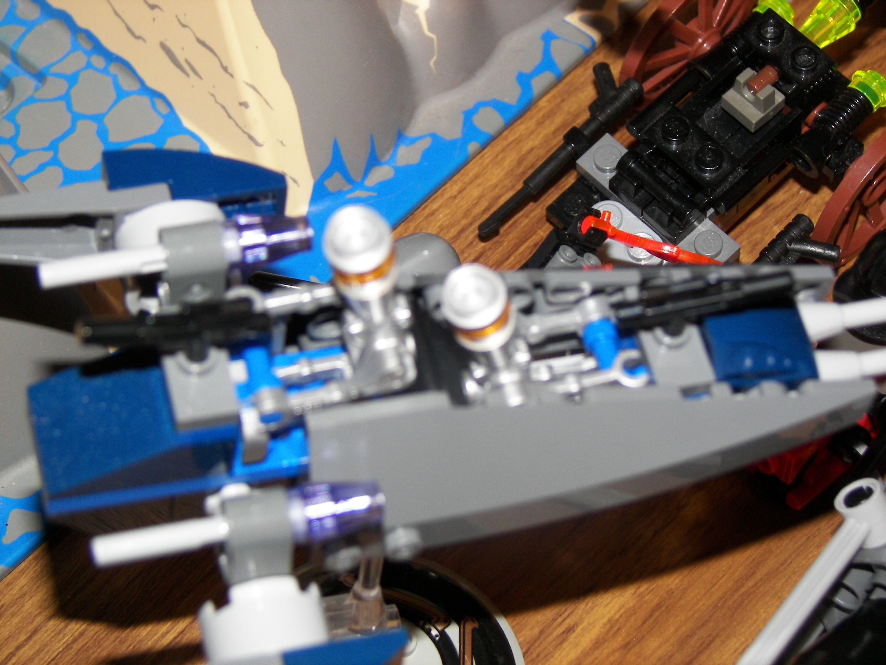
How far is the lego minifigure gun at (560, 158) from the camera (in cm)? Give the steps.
Edges: (608, 67), (483, 239)
Real span ≈ 3.8 cm
Span in pixels = √((608 - 483)² + (239 - 67)²) = 213 px
Focal length ≈ 2660 px
Depth = focal length · real span / span in pixels = 2660 · 3.8 / 213 = 47.5 cm
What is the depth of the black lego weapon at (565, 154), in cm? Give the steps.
Edges: (608, 67), (482, 240)
Real span ≈ 3.8 cm
Span in pixels = √((608 - 482)² + (240 - 67)²) = 214 px
Depth = focal length · real span / span in pixels = 2660 · 3.8 / 214 = 47.2 cm
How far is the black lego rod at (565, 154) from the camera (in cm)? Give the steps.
Edges: (608, 66), (482, 239)
Real span ≈ 3.8 cm
Span in pixels = √((608 - 482)² + (239 - 66)²) = 214 px
Depth = focal length · real span / span in pixels = 2660 · 3.8 / 214 = 47.2 cm
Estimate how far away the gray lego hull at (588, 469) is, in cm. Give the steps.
Edges: (307, 419), (870, 405)
Real span ≈ 7.6 cm
Span in pixels = √((870 - 307)² + (419 - 405)²) = 563 px
Depth = focal length · real span / span in pixels = 2660 · 7.6 / 563 = 35.9 cm
